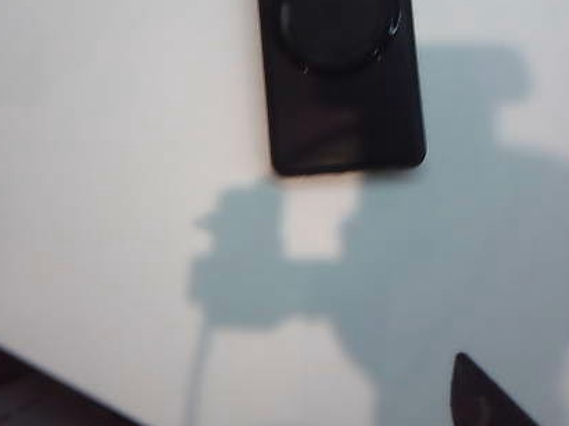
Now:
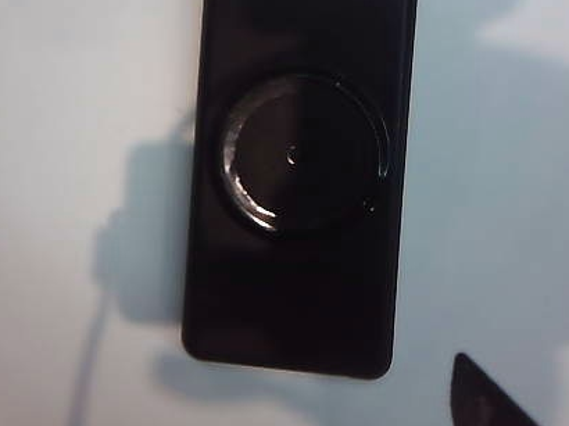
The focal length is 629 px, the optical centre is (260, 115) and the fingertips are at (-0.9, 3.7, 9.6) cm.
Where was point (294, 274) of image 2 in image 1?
[344, 97]
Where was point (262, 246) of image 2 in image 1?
[319, 82]
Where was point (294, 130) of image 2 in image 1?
out of view
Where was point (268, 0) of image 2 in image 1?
out of view
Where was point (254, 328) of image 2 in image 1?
[320, 141]
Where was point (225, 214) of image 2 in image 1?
[289, 64]
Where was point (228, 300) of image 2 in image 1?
[299, 125]
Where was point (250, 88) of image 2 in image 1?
out of view
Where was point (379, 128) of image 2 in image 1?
out of view
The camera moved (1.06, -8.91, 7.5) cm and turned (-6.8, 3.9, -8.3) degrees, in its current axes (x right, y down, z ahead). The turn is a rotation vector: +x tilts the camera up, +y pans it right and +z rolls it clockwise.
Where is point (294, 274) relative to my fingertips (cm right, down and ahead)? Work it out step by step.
In image 1: (344, 97)
Lens distortion: small
Without the rotation = (344, 97) rotated by (6.8, -3.9, 8.3) degrees = (309, 32)
Disparity in y = 32 - 274 = -242 px
Pixels from centre = 32 - 115 = -83 px
Depth = (focal length · move down - pixels from centre · move ahead) / disparity = (629 · (-8.91) - (-83) · 7.5) / (-242) = (-5604.39 - (-622.5)) / (-242) = -4981.89 / (-242) = 20.6 cm
Right of the camera = (x - centre x) · depth / focal length = (294 - 260) · 20.6 / 629 = 1.1 cm
Down from the camera = (y - centre y) · depth / focal length = (274 - 115) · 20.6 / 629 = 5.2 cm
From the fingertips = (right, down, depth) - fingertips = (1.1, 5.2, 20.6) - (-0.9, 3.7, 9.6) = (2.0, 1.5, 11.0) cm
Would closing now pinch that exact spot? no
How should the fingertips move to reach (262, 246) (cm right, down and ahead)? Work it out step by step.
In image 1: (319, 82)
Lens distortion: small
Without the rotation = (319, 82) rotated by (6.8, -3.9, 8.3) degrees = (286, 13)
Disparity in y = 13 - 246 = -233 px
Pixels from centre = 13 - 115 = -102 px
Depth = (focal length · move down - pixels from centre · move ahead) / disparity = (629 · (-8.91) - (-102) · 7.5) / (-233) = (-5604.39 - (-765)) / (-233) = -4839.39 / (-233) = 20.8 cm
Right of the camera = (x - centre x) · depth / focal length = (262 - 260) · 20.8 / 629 = 0.1 cm
Down from the camera = (y - centre y) · depth / focal length = (246 - 115) · 20.8 / 629 = 4.3 cm
From the fingertips = (right, down, depth) - fingertips = (0.1, 4.3, 20.8) - (-0.9, 3.7, 9.6) = (1.0, 0.6, 11.2) cm
Would closing now pinch that exact spot? no
